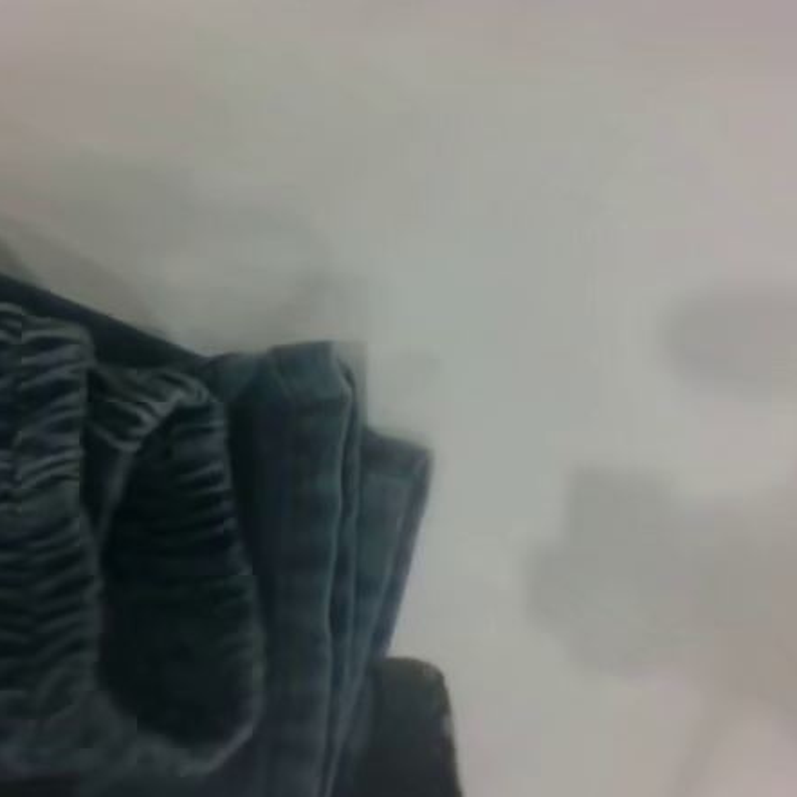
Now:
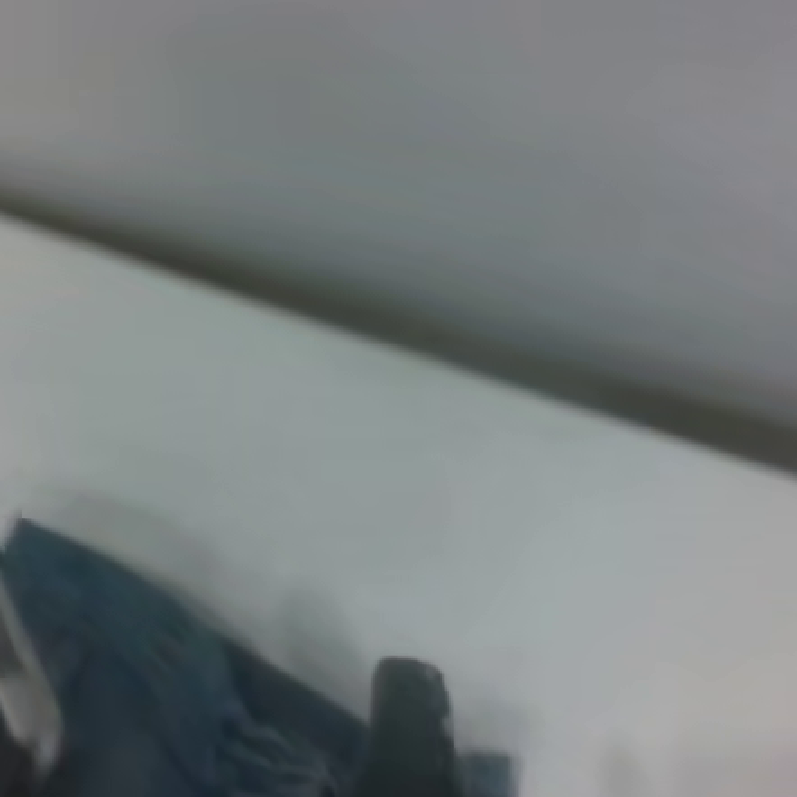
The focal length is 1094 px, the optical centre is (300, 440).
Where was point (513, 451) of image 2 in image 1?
[382, 26]
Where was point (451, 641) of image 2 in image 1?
[325, 330]
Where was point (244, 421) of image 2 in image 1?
out of view
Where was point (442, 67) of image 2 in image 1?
out of view
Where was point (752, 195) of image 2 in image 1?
out of view
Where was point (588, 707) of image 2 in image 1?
[525, 392]
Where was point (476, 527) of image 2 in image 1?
[342, 156]
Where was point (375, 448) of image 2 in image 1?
[179, 57]
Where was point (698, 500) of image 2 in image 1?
[667, 54]
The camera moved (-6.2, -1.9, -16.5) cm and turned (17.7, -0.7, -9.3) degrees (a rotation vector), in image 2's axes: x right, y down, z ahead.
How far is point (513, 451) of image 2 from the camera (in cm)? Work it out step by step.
Match in image 1: (382, 26)
Lens distortion: small
With the camera's turn undone = (382, 26) rotated by (-17.7, 0.7, 9.3) degrees = (425, 399)
Disparity in x = 425 - 513 = -88 px
Pixels from centre = 425 - 300 = 125 px
Depth = (focal length · move right - pixels from centre · move ahead) / disparity = (1094 · (-6.2) - 125 · (-16.5)) / (-88) = (-6782.8 - (-2062.5)) / (-88) = -4720.3 / (-88) = 53.6 cm
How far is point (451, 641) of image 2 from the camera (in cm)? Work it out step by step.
Match in image 1: (325, 330)
Lens distortion: small
With the camera's turn undone = (325, 330) rotated by (-17.7, 0.7, 9.3) degrees = (329, 677)
Disparity in x = 329 - 451 = -122 px
Pixels from centre = 329 - 300 = 29 px
Depth = (focal length · move right - pixels from centre · move ahead) / disparity = (1094 · (-6.2) - 29 · (-16.5)) / (-122) = (-6782.8 - (-478.5)) / (-122) = -6304.3 / (-122) = 51.7 cm
